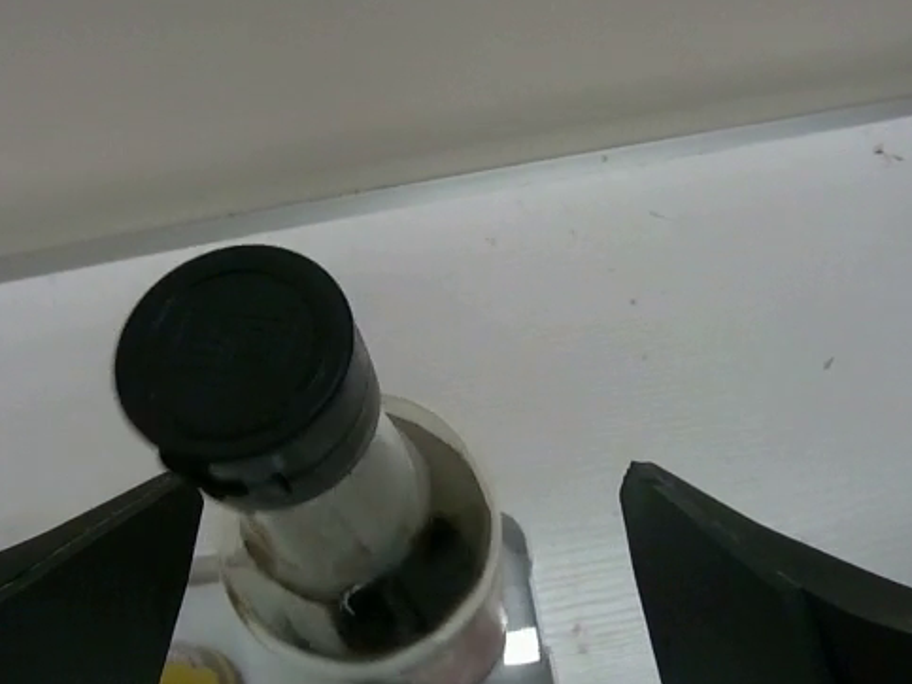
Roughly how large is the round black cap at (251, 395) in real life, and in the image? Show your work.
Physical size ≈ 3.8 cm
Endpoints: (197, 259), (294, 503)
Apparent size = √((294 − 197)² + (503 − 259)²) = 263 px
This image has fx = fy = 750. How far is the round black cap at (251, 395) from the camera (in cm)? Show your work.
Depth = focal length × physical size / apparent size = 750 × 3.8 / 263 = 10.8 cm
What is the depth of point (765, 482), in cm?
33.2
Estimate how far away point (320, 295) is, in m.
0.102
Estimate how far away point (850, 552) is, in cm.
31.5
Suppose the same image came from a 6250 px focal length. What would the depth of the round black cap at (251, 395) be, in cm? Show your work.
Depth = focal length × physical size / apparent size = 6250 × 3.8 / 263 = 90.3 cm
